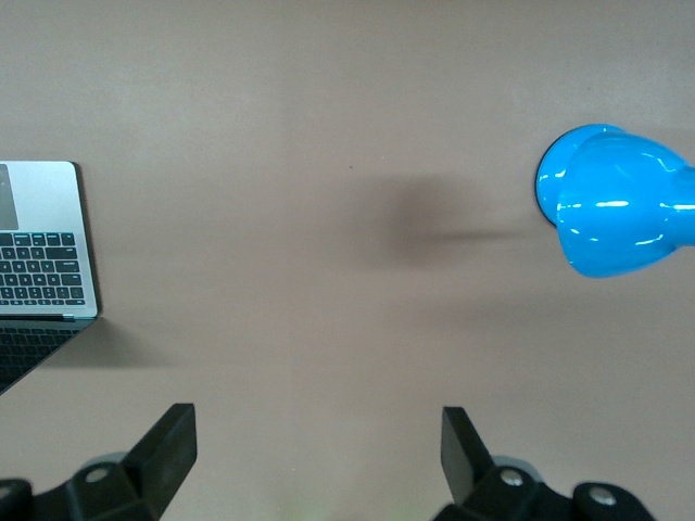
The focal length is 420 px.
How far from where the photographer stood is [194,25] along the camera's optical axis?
0.50 metres

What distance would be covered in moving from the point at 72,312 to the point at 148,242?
0.15 metres

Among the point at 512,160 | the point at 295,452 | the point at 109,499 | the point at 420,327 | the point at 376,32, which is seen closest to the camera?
the point at 109,499

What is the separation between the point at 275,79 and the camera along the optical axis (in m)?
0.51

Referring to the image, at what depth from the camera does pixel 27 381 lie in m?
0.61

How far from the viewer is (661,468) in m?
0.65

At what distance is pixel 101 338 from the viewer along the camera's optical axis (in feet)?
1.95

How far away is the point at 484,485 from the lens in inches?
4.02

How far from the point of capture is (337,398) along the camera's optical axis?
0.62 metres

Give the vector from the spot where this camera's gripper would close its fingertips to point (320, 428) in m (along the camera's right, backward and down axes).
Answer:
(-0.033, -0.468, 0.190)

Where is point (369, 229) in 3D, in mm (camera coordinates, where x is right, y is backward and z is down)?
(26, -559, -43)

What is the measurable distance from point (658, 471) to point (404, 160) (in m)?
0.63

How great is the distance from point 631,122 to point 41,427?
0.93m

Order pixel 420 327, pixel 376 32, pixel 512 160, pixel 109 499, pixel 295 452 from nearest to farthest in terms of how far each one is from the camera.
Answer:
1. pixel 109 499
2. pixel 376 32
3. pixel 512 160
4. pixel 420 327
5. pixel 295 452

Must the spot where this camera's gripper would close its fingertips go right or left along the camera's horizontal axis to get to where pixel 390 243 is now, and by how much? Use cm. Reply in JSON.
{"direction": "right", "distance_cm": 6.5}

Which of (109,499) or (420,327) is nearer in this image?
(109,499)

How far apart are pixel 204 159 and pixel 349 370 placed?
35.1 centimetres

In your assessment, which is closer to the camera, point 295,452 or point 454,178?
point 454,178

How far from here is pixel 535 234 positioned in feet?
1.85

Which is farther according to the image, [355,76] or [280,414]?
[280,414]

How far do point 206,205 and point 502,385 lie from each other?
0.49 m

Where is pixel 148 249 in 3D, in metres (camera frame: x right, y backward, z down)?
(-0.272, -0.563, -0.018)

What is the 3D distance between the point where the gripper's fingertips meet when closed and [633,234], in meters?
0.27

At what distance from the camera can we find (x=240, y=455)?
2.106ft

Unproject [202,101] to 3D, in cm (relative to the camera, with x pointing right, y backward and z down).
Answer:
(-18.3, -51.9, -20.0)

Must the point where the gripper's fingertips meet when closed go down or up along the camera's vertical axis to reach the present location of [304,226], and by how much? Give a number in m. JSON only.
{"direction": "up", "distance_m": 0.107}

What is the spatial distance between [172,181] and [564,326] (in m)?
0.57
